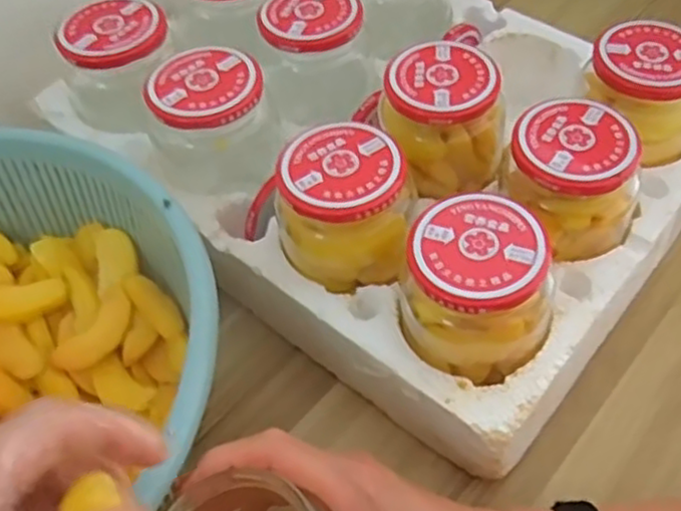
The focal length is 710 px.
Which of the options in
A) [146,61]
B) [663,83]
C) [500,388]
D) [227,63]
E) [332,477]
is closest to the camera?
[332,477]

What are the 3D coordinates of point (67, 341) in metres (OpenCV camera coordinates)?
(-0.162, 0.051, 0.449)

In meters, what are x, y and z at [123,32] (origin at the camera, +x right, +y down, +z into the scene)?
(-0.144, -0.149, 0.490)

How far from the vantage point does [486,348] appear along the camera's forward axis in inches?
14.48

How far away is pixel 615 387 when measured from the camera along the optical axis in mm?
443

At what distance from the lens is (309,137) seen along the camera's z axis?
16.17 inches

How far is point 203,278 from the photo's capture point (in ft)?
1.234

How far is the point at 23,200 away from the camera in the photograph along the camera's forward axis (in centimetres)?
47.9

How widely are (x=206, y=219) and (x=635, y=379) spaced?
29.2 centimetres

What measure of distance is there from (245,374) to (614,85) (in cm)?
29.8

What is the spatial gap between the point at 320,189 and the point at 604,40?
21.0 cm

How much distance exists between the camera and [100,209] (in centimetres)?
46.0

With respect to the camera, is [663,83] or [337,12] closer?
[663,83]

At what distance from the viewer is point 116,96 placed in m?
0.512

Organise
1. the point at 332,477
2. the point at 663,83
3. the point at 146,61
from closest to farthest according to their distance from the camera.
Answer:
the point at 332,477, the point at 663,83, the point at 146,61

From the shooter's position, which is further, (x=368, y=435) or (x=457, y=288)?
(x=368, y=435)

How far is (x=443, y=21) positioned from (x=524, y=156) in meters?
0.217

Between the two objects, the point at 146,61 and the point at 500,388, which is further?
the point at 146,61

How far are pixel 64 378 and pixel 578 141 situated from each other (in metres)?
0.334

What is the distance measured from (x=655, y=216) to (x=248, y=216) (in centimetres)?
25.6

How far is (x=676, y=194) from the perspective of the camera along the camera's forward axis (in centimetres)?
43.3

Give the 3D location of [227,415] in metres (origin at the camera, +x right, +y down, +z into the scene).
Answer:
(-0.069, 0.099, 0.457)

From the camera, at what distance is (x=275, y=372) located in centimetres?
47.0
